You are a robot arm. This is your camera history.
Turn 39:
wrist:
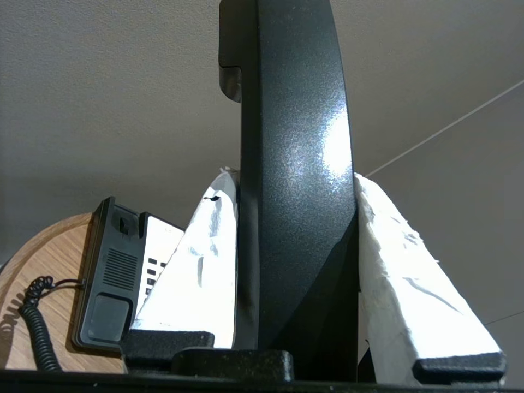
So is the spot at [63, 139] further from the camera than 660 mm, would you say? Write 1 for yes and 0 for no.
0
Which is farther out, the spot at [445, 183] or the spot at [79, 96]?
spot at [445, 183]
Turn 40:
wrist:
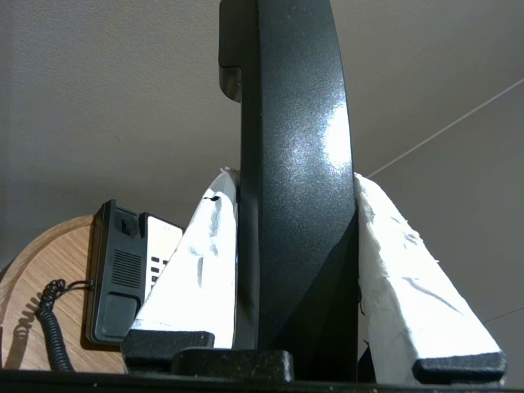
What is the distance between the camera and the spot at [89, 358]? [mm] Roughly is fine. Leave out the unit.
441
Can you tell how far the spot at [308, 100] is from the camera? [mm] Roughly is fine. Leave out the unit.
117
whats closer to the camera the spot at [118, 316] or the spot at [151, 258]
spot at [118, 316]
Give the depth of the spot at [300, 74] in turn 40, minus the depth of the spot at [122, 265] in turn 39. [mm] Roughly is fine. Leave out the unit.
-390
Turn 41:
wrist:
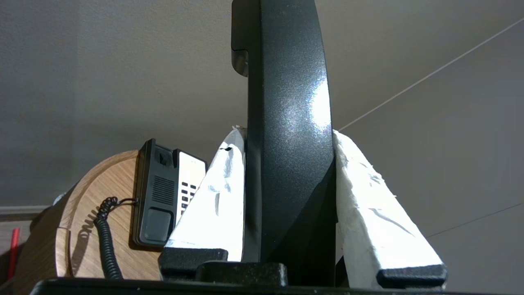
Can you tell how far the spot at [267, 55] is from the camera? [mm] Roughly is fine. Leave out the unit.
109
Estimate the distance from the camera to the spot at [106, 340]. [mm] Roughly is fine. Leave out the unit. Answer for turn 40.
446
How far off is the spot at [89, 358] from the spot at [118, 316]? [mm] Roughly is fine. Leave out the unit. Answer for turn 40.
59
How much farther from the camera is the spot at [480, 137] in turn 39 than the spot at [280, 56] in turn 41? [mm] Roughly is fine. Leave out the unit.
840
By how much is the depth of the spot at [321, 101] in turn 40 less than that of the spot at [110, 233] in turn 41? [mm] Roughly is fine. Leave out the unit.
310
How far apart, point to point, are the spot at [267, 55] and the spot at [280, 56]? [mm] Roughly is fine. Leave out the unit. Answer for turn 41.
6
